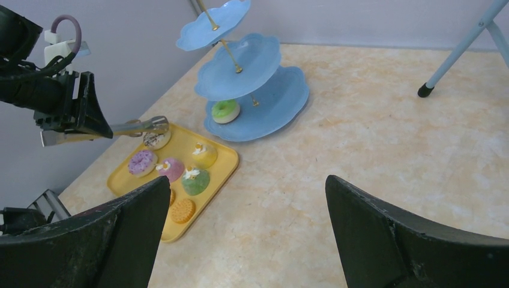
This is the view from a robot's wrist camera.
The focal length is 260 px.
The gap from the gripper tips to the blue tripod seen at column 485, row 23 is around 0.39 m.
